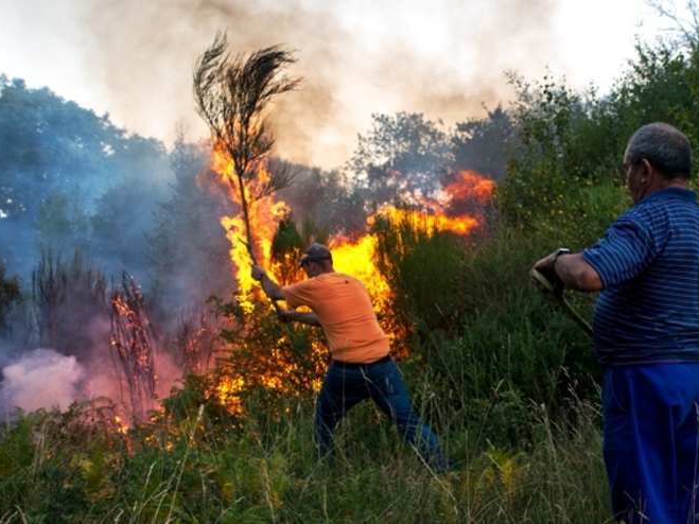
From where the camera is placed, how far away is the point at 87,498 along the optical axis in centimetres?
338

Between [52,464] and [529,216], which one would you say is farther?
[529,216]

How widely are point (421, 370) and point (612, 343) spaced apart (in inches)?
151

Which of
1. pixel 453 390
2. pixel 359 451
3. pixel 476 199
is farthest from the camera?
pixel 476 199

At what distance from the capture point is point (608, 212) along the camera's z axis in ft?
29.2

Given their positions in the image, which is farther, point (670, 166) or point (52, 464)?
point (52, 464)

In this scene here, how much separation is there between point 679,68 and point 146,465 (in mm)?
11672

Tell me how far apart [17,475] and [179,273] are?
62.8 ft

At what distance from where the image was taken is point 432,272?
887 centimetres

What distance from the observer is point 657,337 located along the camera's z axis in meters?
3.01

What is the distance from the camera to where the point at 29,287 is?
1392 cm

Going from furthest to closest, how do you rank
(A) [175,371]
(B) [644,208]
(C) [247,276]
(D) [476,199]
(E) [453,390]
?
(D) [476,199]
(A) [175,371]
(C) [247,276]
(E) [453,390]
(B) [644,208]

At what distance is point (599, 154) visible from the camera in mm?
14161

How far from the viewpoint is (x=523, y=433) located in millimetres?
6278

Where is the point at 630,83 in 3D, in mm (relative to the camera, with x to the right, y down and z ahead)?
(5546, -3527, 15174)

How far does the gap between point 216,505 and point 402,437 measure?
7.07 feet

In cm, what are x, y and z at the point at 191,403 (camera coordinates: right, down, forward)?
(-143, 128, 703)

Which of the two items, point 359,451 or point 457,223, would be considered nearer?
point 359,451

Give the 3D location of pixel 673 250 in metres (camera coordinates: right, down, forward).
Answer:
(1.26, -0.04, 2.99)

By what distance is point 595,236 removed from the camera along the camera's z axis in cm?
839

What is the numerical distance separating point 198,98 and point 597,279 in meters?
5.30

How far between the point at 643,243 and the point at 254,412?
453 centimetres

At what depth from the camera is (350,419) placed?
6415 millimetres
